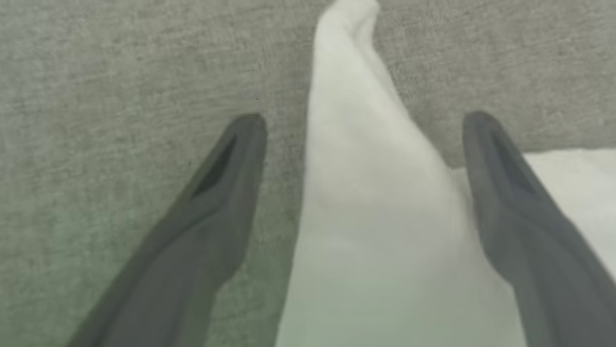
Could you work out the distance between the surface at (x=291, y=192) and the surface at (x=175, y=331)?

0.06m

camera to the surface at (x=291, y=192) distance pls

0.13m

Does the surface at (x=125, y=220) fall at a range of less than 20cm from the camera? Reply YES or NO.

YES

